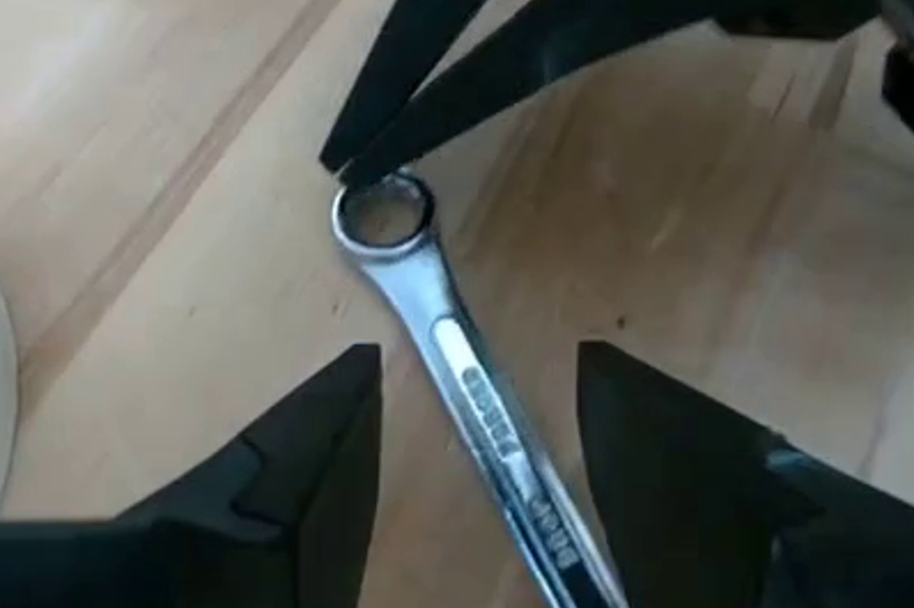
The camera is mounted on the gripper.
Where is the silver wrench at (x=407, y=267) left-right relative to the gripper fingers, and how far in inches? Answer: 0.4 inches to the left
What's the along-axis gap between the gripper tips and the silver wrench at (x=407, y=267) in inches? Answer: 1.2 inches
